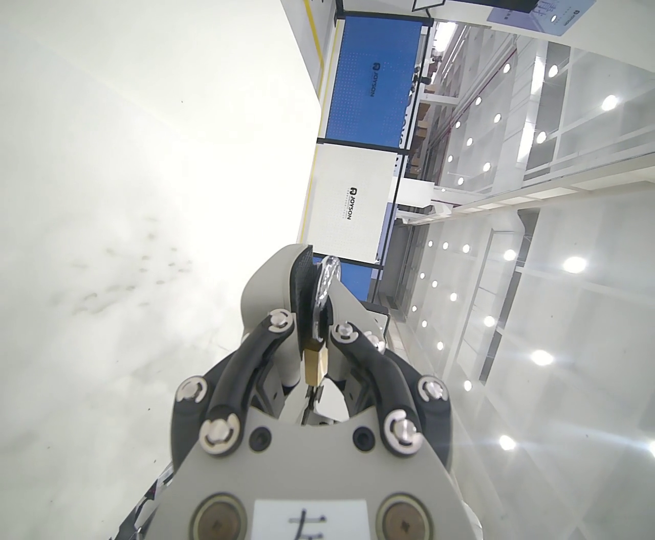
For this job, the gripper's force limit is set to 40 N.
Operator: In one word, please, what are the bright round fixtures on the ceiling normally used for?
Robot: Lighting
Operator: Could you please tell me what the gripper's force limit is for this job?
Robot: The gripper's force limit is 40 N.
Operator: Camera-to-spot near <328, 279> range?
Robot: roughly 12 cm
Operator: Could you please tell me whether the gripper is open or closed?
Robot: The gripper's fingers are nearly closed, with a shiny item between them.
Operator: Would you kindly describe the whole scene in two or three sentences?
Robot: A grey and black robotic gripper is in the foreground, in front of a large pale, smooth surface on the left. Beyond it are blue and white panels and a big indoor hall with a white ceiling. The view appears turned sideways, so the ceiling is on the right.
Operator: For this image, determine the depth of point <430, 273>.
Robot: roughly 679 cm
Operator: I want to know how far the spot near <315, 365> is from the spot near <328, 279>.
Robot: roughly 4 cm
